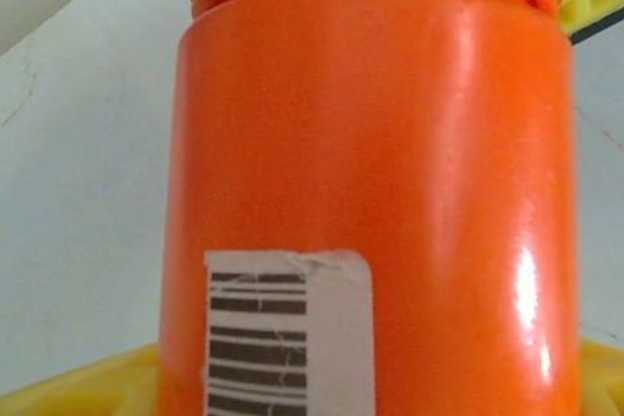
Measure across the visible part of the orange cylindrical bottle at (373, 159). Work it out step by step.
Real span ≈ 4.8 cm
Endpoints: (173, 159), (571, 159)
Span in the image = 571 − 173 = 398 px
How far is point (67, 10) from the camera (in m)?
0.483
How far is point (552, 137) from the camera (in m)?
0.061
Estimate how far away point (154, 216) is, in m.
0.351
